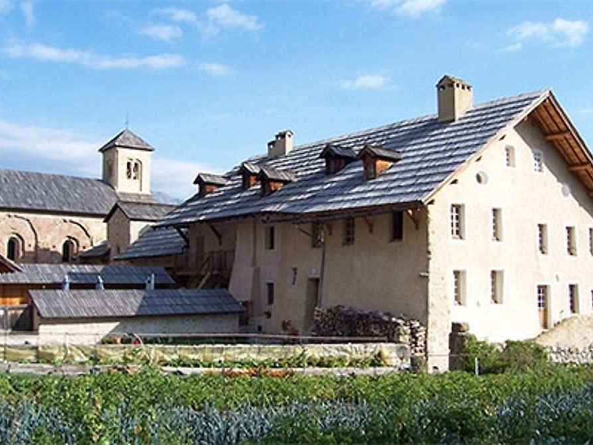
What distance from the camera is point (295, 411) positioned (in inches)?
398

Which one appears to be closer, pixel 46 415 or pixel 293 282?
pixel 46 415

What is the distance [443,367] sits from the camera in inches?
860

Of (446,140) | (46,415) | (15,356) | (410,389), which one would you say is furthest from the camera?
(446,140)

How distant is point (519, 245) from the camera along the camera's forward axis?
2503 cm

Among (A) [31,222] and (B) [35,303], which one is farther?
(A) [31,222]

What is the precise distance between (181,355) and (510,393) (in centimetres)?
1007

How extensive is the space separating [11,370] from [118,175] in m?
46.3

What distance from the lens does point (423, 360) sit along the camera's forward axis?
66.3 feet

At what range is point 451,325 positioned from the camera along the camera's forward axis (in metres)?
22.4

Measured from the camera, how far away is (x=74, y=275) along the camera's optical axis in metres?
33.0

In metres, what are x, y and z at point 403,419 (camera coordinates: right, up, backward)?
(1.45, -2.67, -9.21)

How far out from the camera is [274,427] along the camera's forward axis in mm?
8852

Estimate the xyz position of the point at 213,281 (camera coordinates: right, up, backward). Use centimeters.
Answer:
(-393, -282, -3247)

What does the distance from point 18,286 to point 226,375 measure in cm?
2083

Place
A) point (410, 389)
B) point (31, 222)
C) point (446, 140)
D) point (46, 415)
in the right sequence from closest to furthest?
point (46, 415) < point (410, 389) < point (446, 140) < point (31, 222)

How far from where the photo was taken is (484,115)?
81.9ft

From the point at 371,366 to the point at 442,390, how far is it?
8546 millimetres

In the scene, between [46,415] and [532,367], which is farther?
[532,367]

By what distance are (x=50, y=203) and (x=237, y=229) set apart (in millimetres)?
26966

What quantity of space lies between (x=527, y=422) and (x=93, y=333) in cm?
1964

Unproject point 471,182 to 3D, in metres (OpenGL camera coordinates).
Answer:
(6.14, 1.41, -23.80)

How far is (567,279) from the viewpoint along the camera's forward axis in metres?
26.6
